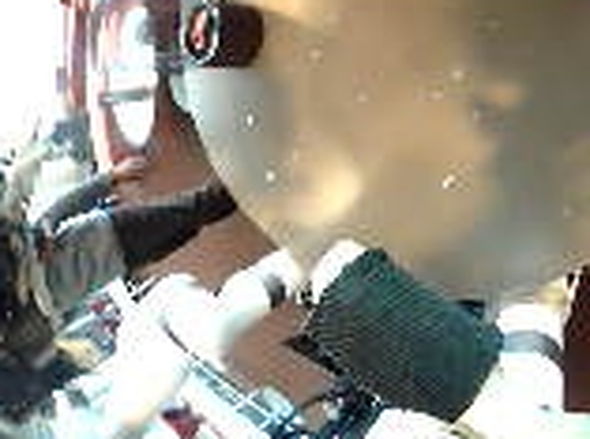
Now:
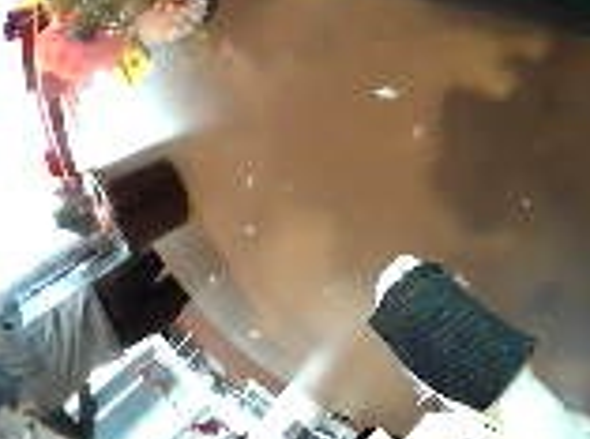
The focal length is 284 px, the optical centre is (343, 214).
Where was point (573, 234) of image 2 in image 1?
[517, 43]
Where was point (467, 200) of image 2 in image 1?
[464, 23]
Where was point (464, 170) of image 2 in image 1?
[463, 8]
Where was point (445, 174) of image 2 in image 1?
[454, 10]
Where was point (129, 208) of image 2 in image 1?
[228, 23]
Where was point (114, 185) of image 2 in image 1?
[223, 6]
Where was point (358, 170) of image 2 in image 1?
[408, 8]
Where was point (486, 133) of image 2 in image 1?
out of view
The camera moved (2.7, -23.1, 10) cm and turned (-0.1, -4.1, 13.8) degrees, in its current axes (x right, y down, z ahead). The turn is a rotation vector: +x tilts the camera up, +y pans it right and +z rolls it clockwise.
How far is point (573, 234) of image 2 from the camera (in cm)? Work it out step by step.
Match in image 1: (517, 43)
Lens distortion: too large to triangulate
Estimated depth ≈ 12.6 cm
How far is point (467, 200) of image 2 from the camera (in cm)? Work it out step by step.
Match in image 1: (464, 23)
Lens distortion: too large to triangulate
Estimated depth ≈ 15.2 cm
